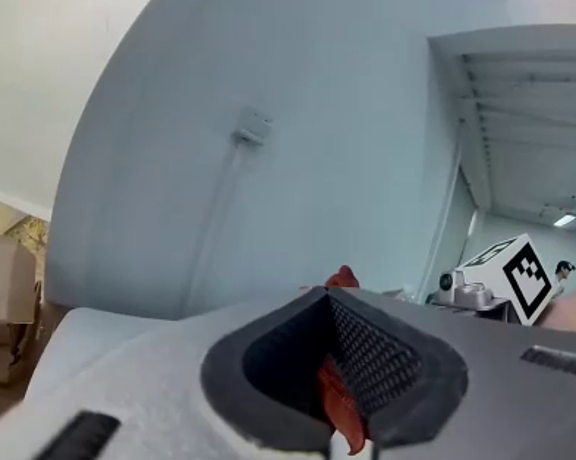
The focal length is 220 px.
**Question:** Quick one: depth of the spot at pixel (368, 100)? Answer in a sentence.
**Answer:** That's 76.1 cm.

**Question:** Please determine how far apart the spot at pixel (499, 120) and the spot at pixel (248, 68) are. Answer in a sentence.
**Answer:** It's about 262.0 cm.

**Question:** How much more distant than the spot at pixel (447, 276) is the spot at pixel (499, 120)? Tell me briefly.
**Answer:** Something like 128.7 cm.

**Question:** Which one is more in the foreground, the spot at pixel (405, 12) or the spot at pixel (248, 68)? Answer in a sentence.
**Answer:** Pretty sure it's the spot at pixel (248, 68).

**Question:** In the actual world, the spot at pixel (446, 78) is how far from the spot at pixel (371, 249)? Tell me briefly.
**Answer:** 151.0 cm or so.

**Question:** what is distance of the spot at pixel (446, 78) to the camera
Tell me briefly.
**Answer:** Approximately 118.2 cm.

